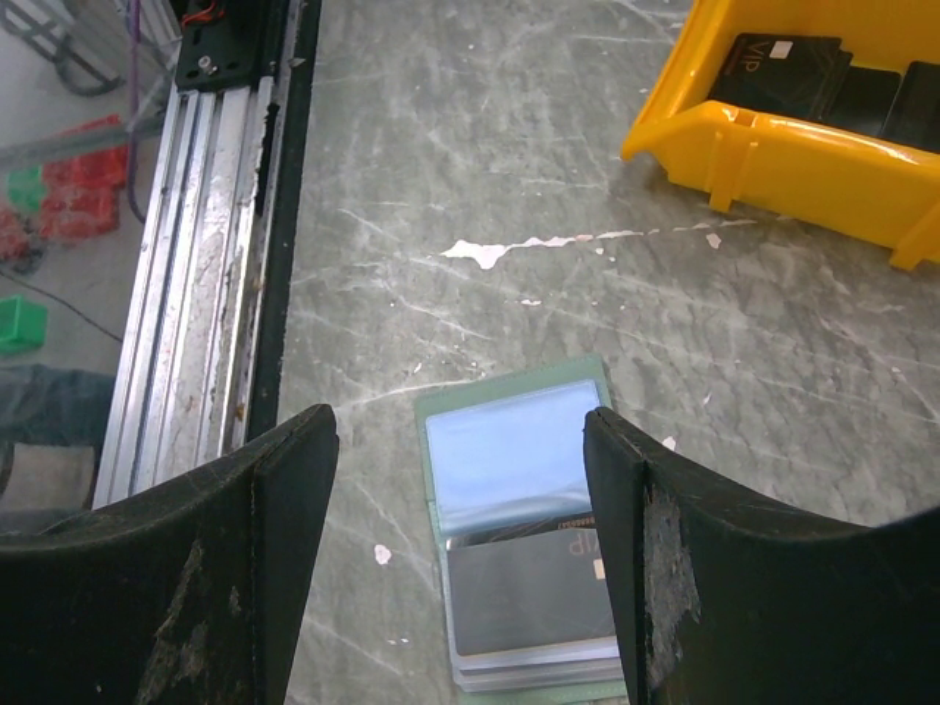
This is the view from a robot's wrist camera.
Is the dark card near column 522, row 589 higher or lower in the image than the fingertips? lower
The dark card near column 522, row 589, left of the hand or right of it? right
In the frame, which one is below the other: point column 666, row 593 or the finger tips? point column 666, row 593
